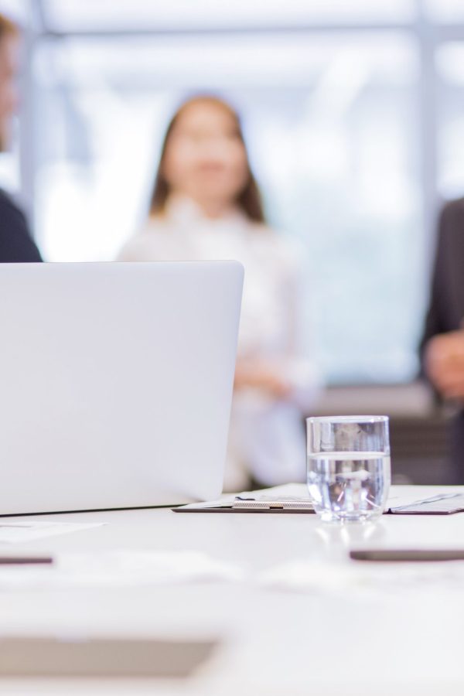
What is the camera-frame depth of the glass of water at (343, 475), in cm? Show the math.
Edge pixels: (352, 415), (352, 521)
Physical span across the view ≈ 9.6 cm
Apparent span = 521 - 415 = 106 px
Focal length ≈ 2170 px
Depth = focal length · physical span / apparent span = 2170 · 9.6 / 106 = 196.5 cm
